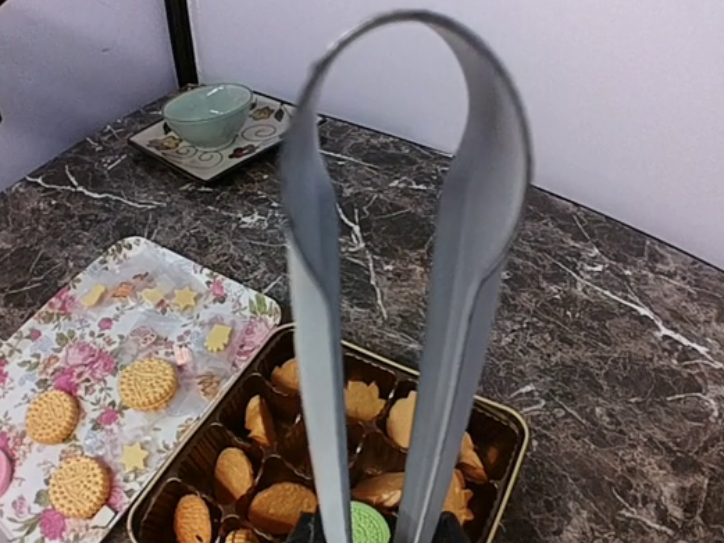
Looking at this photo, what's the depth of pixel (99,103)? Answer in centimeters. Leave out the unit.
70.3
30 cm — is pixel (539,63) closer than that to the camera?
No
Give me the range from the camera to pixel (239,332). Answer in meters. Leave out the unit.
0.383
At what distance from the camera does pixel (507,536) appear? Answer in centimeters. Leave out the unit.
26.6
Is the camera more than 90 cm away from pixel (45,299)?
No
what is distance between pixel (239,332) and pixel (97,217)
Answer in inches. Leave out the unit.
10.7
